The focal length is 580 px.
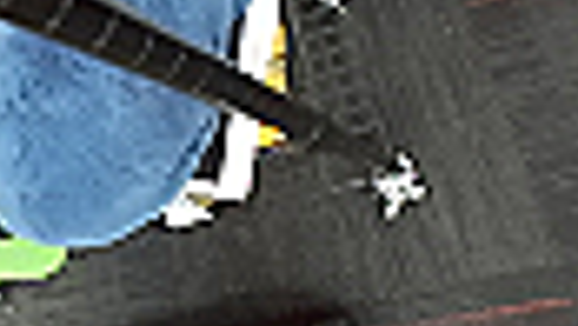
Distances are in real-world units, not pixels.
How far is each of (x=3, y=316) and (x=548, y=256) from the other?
1084 mm

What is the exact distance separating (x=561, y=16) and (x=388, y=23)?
26.5 centimetres

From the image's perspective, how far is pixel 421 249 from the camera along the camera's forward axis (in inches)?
39.24

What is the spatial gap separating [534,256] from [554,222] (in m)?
0.058

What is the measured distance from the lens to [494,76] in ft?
3.248

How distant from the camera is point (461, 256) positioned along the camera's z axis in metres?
0.978

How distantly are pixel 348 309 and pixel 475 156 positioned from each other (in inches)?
12.93

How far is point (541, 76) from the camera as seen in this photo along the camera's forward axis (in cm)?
96.9

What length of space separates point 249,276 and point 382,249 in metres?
0.245

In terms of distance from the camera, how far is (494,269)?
96.1 centimetres

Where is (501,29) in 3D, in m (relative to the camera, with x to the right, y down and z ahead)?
(0.344, -0.219, 0.992)

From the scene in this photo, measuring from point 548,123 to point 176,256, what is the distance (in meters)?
0.688

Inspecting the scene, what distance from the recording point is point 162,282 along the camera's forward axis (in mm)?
1132

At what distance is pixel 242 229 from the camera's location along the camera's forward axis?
1.096m

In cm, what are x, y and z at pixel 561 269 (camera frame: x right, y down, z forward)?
(39.9, 15.6, 93.4)

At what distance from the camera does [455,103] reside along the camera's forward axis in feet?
3.293

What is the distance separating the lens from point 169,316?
112.1 centimetres

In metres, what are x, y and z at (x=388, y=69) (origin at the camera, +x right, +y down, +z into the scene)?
(0.171, -0.164, 1.042)
